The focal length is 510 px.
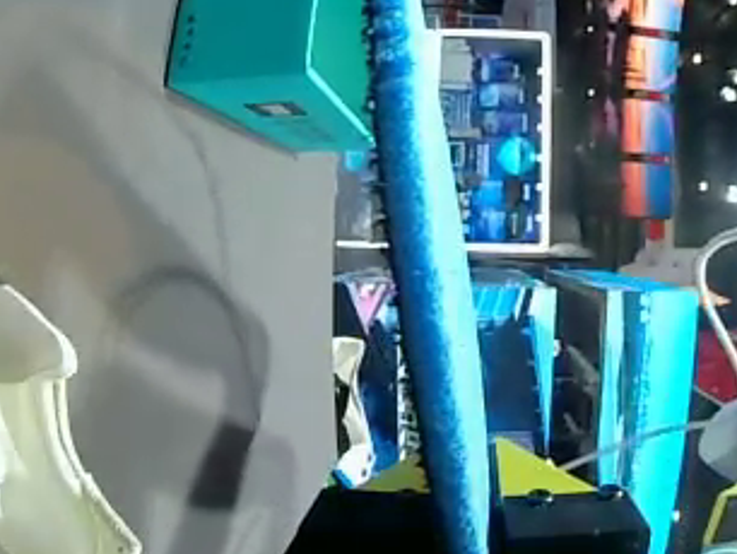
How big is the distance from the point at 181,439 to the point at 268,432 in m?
0.23

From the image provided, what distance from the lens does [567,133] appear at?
18.284 ft

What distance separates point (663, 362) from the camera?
2.31 m

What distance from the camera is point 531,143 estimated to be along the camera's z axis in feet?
18.65

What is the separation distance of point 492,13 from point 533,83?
1072mm

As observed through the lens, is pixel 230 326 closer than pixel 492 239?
Yes

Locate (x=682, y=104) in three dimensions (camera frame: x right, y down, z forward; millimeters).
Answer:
(3677, -2105, 5019)

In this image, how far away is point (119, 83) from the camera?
0.35 meters

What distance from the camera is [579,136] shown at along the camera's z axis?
18.173 ft

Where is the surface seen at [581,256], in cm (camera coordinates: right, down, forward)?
(250.8, -23.8, 566.7)

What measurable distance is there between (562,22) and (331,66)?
5.96 m

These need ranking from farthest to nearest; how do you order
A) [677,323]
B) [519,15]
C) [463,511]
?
[519,15]
[677,323]
[463,511]

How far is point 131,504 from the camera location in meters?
0.37

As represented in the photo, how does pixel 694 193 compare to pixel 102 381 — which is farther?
pixel 694 193

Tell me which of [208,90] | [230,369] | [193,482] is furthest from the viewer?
[230,369]

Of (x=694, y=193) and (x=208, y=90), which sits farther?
(x=694, y=193)

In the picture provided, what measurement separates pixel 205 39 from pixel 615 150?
6.05 m

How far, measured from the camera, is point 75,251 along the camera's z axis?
1.071 ft

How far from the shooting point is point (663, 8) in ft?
16.52

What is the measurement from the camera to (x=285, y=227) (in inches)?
29.75

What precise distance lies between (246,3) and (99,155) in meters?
0.18

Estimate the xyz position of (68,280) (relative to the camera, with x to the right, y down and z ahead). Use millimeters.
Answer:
(-218, 5, 320)

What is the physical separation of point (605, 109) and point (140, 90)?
20.183 ft
